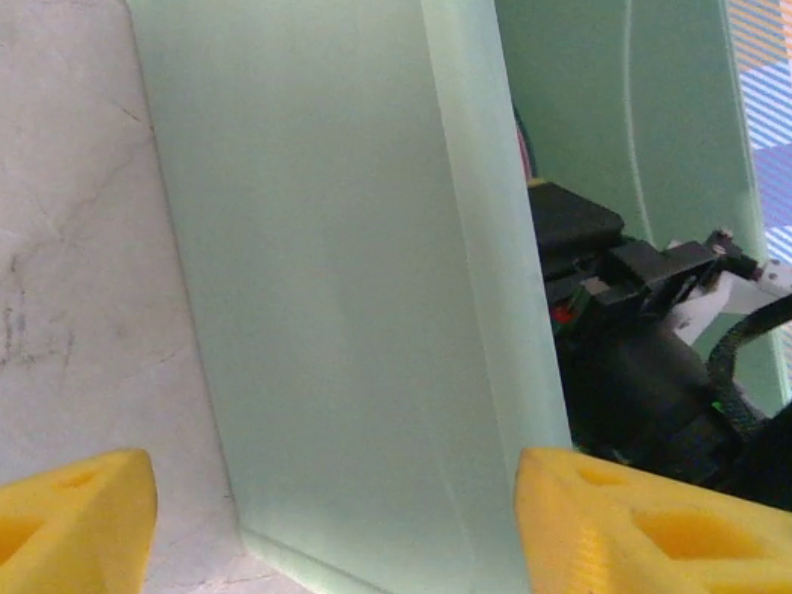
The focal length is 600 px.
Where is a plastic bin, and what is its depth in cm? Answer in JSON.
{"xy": [319, 49], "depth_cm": 18.1}
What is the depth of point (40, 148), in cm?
24.7
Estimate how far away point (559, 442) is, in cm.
15.3
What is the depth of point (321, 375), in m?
0.215
